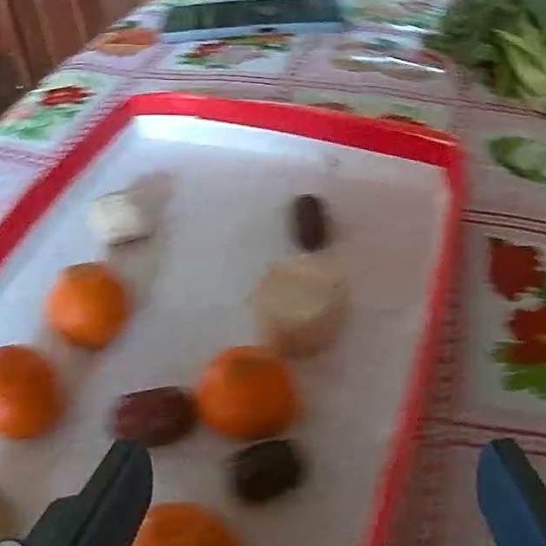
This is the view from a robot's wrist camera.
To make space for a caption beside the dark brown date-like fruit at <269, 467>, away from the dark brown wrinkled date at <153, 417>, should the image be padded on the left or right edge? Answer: Right
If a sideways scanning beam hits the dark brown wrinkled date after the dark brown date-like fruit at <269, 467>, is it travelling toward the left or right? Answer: Left
